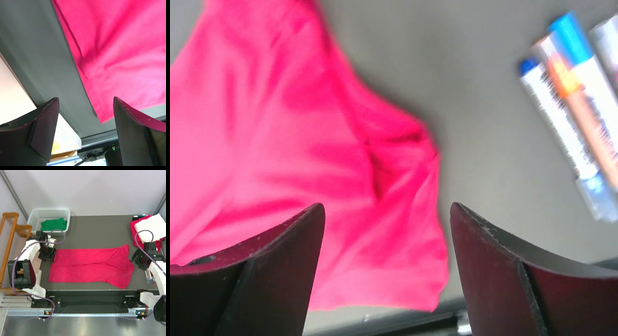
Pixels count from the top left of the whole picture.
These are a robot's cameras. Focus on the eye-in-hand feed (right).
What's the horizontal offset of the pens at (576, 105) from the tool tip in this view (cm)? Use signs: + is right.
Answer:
12.2
